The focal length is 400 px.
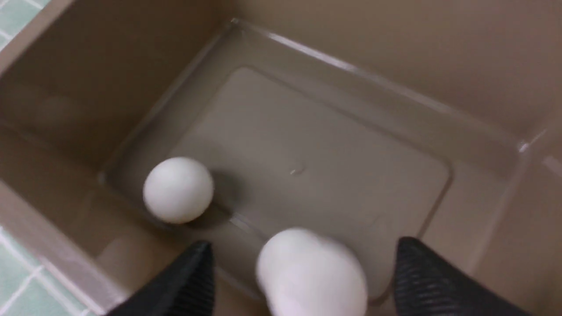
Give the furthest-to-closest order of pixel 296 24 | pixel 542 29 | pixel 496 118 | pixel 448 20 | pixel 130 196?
pixel 296 24, pixel 130 196, pixel 496 118, pixel 448 20, pixel 542 29

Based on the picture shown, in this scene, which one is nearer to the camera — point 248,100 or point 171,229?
point 171,229

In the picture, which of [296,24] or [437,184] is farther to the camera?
[296,24]

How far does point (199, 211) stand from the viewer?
0.232 metres

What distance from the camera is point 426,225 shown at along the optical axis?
0.228 meters

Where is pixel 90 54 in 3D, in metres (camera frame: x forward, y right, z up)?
(0.243, -0.121, 0.067)

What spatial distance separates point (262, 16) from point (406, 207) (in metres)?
0.180

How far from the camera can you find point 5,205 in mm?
175

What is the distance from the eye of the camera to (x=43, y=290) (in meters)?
0.253

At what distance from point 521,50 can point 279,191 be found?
0.155 m

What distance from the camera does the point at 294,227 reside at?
0.239 metres

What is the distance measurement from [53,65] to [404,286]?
22.5cm

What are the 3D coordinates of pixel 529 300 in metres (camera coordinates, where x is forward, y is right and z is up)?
(0.166, 0.100, -0.056)

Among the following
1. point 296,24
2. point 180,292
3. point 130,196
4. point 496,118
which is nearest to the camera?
point 180,292

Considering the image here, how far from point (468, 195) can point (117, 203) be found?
213 millimetres

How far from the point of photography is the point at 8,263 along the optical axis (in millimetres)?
265

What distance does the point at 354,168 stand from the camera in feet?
0.818

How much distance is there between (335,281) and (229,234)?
8.2cm

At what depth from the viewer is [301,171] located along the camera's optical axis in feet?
0.834

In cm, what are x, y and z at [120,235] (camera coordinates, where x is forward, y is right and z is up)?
(20.1, -8.5, -3.5)

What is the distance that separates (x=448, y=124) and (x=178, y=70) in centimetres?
19.3

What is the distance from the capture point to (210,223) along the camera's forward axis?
0.250 m
